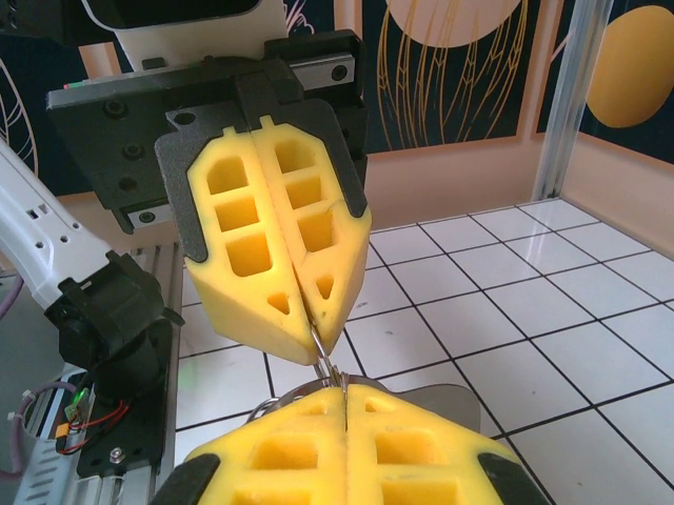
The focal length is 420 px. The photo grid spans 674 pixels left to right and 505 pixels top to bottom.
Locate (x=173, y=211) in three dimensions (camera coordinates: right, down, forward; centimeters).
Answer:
(-4.3, -1.2, 10.8)

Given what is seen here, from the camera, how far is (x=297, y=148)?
0.122 metres

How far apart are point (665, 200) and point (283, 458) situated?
2.602ft

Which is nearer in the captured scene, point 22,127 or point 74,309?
point 74,309

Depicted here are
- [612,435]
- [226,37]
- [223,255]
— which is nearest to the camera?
[223,255]

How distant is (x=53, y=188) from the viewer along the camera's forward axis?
0.631 meters

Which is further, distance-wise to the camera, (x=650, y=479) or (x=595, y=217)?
(x=595, y=217)

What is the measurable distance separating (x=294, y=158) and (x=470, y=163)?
2.417 ft

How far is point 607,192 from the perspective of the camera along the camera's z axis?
749mm

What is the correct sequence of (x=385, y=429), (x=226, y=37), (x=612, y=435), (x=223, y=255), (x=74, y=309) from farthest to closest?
(x=612, y=435) → (x=74, y=309) → (x=226, y=37) → (x=223, y=255) → (x=385, y=429)

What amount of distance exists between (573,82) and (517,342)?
1.762 ft

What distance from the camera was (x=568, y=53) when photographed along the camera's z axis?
2.377 ft

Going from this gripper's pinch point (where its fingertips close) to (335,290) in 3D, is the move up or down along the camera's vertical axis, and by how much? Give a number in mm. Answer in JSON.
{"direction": "up", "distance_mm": 26}

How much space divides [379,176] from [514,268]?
28.4 centimetres

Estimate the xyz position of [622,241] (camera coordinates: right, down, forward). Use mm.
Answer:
(457, -25, 657)

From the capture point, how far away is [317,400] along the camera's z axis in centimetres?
8.3

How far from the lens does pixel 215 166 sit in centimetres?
11.5

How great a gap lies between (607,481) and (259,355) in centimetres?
35.3

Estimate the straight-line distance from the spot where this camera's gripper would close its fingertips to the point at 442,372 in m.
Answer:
0.386

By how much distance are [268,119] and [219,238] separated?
0.040 meters

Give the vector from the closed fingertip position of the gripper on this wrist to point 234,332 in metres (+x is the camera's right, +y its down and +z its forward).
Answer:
(-0.031, -0.013, 0.024)

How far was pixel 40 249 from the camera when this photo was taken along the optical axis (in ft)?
1.116

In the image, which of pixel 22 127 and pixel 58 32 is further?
pixel 22 127

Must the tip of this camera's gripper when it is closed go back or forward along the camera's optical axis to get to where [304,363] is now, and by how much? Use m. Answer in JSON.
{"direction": "forward", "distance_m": 0.018}

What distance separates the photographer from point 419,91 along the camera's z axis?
2.290 feet

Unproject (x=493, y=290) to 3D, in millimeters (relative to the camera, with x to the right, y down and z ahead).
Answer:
(214, 46, 566)

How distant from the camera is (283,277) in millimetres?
106
